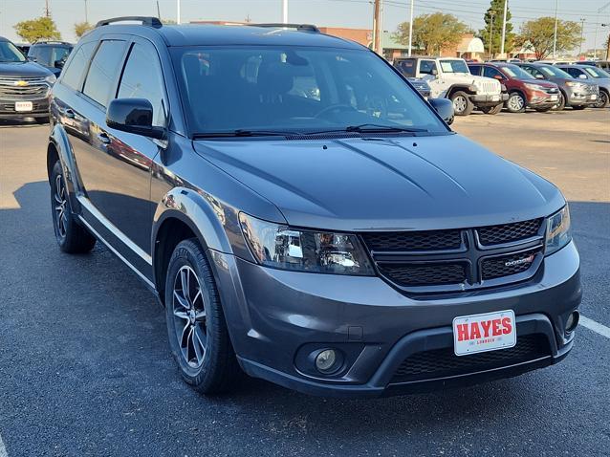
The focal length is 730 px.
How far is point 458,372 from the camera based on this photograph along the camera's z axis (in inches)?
118

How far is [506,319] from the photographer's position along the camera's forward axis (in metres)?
2.98

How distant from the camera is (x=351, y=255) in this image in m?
2.87

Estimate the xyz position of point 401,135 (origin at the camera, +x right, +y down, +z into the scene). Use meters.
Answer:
(0.54, -0.53, 4.13)

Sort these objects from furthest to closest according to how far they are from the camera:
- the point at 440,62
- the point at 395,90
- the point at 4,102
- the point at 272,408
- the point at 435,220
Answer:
the point at 440,62
the point at 4,102
the point at 395,90
the point at 272,408
the point at 435,220

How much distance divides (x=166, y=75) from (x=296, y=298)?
5.92 ft

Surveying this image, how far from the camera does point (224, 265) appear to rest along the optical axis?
3090mm

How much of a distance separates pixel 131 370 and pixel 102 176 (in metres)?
1.46

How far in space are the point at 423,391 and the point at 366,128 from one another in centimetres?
170

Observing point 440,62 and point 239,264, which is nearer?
point 239,264

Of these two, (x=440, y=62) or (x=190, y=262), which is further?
(x=440, y=62)

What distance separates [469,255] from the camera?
2957 mm

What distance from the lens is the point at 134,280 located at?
5.39m

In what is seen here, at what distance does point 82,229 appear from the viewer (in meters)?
5.89

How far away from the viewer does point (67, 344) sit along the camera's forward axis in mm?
4180

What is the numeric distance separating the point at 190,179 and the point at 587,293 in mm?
3228

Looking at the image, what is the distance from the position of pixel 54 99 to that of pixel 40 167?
5.09 metres

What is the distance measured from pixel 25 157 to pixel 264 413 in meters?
9.78

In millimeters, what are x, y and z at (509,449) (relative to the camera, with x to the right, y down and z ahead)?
(880, 954, 3141)

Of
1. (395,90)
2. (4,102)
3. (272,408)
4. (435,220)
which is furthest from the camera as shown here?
(4,102)

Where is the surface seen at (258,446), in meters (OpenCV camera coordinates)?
(-0.20, 0.93, 3.11)

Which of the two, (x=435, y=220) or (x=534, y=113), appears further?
(x=534, y=113)

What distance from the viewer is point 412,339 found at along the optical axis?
9.29ft
